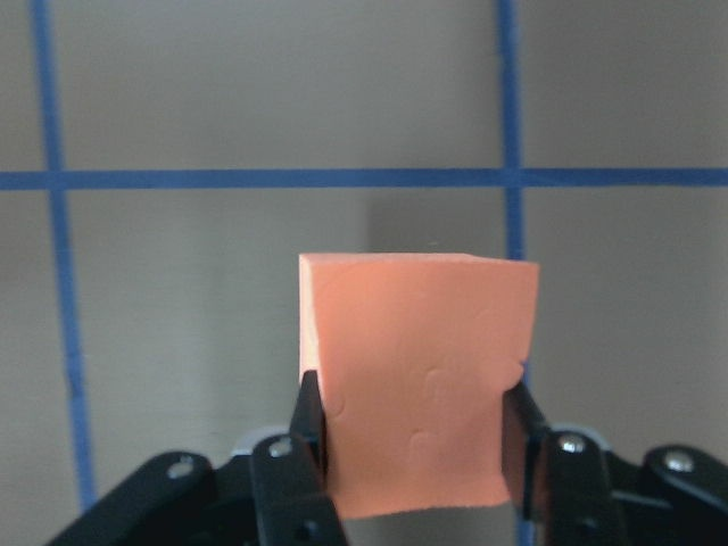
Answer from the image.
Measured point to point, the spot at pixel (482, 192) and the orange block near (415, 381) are 0.174 metres apart.
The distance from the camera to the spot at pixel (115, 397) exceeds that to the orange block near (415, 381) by 0.160 metres.
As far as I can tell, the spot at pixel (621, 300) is 0.291 metres from the camera.
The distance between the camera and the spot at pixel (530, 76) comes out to 0.282 metres.
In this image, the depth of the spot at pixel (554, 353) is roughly 0.294 metres.
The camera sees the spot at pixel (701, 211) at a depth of 0.287 metres.
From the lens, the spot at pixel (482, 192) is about 0.287 metres away.
